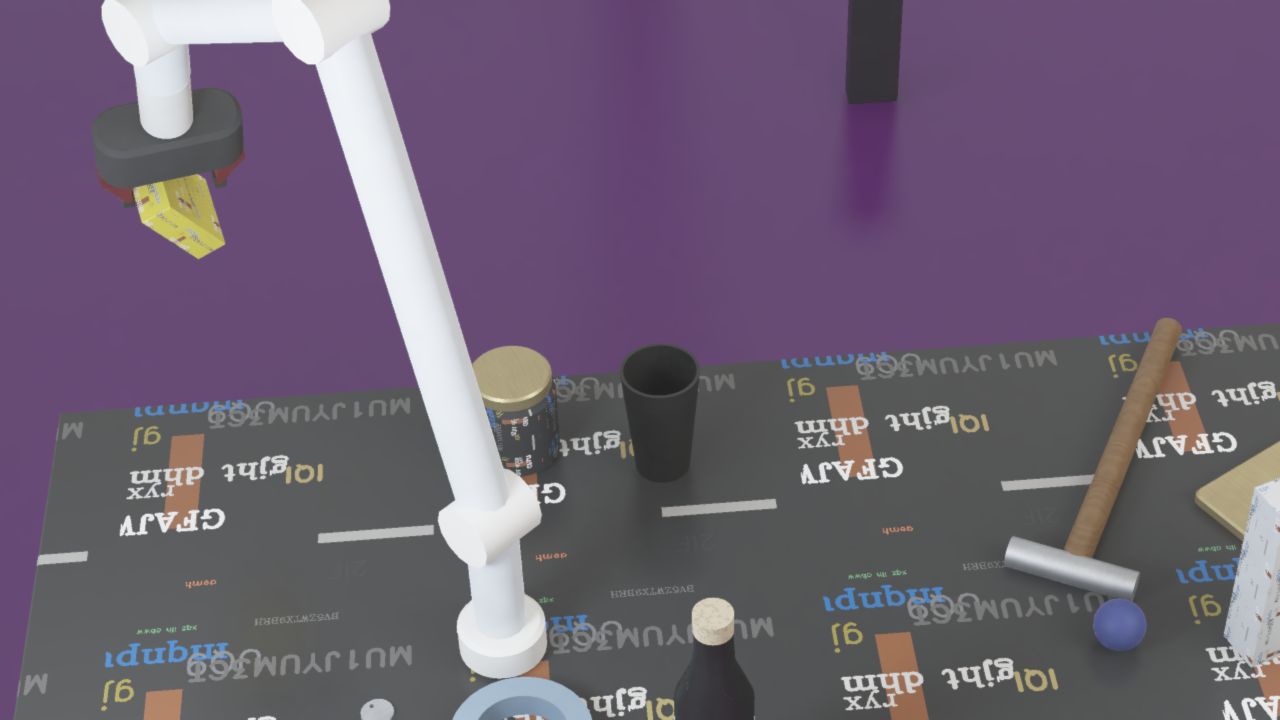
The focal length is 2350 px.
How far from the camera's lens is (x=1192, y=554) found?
2.014 meters

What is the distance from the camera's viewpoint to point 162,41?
1.734 m

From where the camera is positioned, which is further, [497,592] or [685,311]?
[685,311]

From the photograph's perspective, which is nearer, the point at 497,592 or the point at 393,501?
the point at 497,592

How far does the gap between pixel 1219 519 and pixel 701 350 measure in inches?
54.25

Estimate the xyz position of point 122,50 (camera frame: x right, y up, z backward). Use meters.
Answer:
(-0.387, 0.231, -1.758)

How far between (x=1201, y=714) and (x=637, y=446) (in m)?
0.533

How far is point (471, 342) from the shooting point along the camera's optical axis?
336.8cm

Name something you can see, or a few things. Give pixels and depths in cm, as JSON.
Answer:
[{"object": "cup", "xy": [661, 408], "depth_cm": 202.1}, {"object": "jar", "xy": [520, 407], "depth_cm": 204.6}]

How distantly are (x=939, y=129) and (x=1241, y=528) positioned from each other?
176.2 centimetres

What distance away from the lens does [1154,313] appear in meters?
3.370

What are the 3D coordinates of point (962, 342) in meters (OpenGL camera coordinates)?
(0.458, 0.025, -3.337)

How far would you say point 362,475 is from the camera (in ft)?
6.936

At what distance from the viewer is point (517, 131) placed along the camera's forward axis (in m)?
3.734

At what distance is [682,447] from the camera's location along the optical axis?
2070 millimetres

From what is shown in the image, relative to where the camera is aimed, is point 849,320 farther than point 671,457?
Yes

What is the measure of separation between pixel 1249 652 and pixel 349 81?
34.18 inches

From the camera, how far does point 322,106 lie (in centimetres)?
379.9
